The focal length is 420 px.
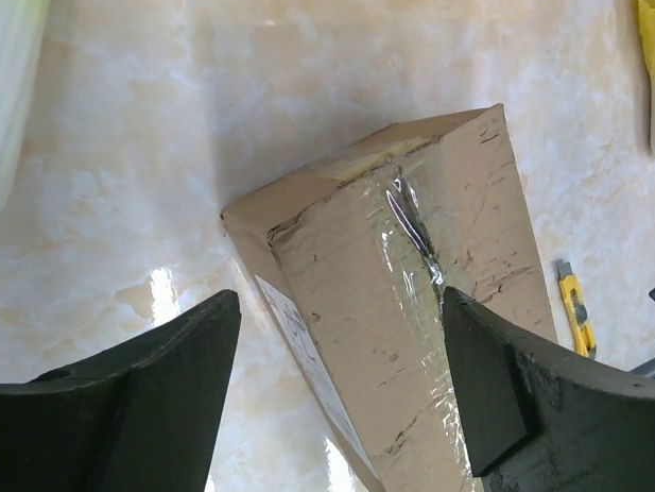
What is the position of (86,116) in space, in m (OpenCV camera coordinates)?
(-0.141, -0.076, 0.244)

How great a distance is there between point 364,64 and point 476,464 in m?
0.284

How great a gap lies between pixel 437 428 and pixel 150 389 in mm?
229

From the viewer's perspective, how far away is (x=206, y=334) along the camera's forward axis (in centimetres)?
11.5

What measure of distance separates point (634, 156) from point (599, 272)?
0.472 ft

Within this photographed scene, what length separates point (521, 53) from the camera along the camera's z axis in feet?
1.250

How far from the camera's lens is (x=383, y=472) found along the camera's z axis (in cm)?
24.7

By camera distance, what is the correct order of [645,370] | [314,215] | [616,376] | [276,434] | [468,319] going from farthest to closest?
[645,370], [276,434], [314,215], [468,319], [616,376]

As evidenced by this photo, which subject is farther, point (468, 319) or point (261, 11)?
point (261, 11)

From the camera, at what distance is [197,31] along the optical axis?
0.861ft

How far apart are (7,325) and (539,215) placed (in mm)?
452

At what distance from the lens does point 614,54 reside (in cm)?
43.8

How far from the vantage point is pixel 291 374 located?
0.328 m

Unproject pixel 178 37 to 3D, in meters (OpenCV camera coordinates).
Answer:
(-0.093, -0.130, 0.258)

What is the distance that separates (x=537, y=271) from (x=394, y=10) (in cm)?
22.4

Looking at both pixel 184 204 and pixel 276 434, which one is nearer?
pixel 184 204

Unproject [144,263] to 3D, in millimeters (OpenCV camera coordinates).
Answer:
(-118, 11, 270)

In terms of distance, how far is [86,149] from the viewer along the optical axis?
24.7 centimetres

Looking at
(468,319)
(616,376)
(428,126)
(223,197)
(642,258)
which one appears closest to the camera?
(616,376)

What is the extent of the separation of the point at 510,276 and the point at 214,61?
24.0 centimetres

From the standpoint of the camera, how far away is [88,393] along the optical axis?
0.063 m

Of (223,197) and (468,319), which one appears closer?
(468,319)

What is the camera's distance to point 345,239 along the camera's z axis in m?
0.211
